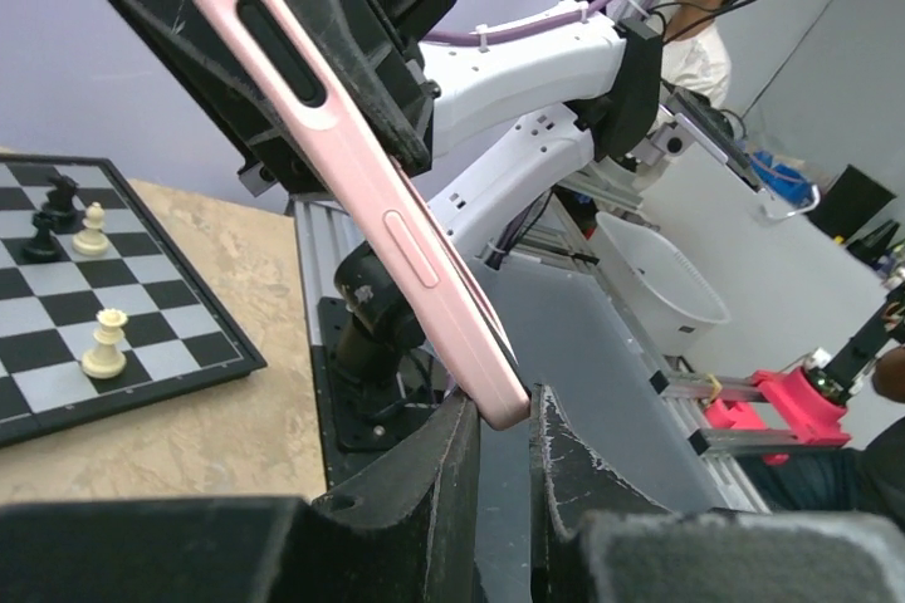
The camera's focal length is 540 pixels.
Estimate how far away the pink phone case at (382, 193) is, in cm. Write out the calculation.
True size ≈ 1.4 cm
Opposite edges: (351, 215), (406, 177)
Size in pixels = √((406 - 351)² + (215 - 177)²) = 67 px
Distance = focal length · true size / size in pixels = 540 · 1.4 / 67 = 11.3 cm
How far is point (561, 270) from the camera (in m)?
0.976
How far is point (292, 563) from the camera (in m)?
0.038
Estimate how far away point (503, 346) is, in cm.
12.9
